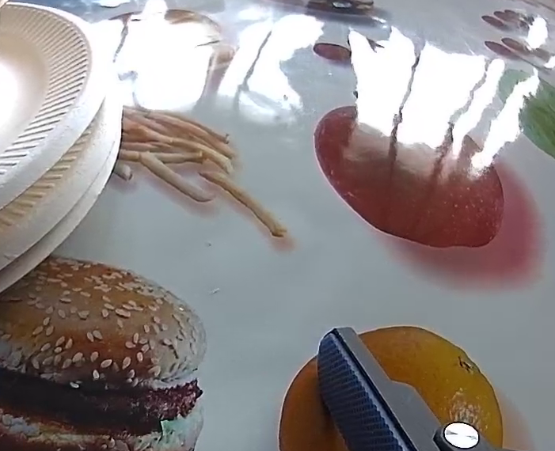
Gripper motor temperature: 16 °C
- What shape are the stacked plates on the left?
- They look round, with ridged rims.
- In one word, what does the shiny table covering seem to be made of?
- Plastic
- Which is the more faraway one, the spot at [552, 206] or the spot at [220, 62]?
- the spot at [220, 62]
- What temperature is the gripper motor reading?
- 16 °C
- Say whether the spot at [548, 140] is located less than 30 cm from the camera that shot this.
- yes
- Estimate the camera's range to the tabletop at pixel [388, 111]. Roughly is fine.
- 21 cm
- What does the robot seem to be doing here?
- It seems to be moving its gripper over a table with a stack of plates, perhaps to handle them.
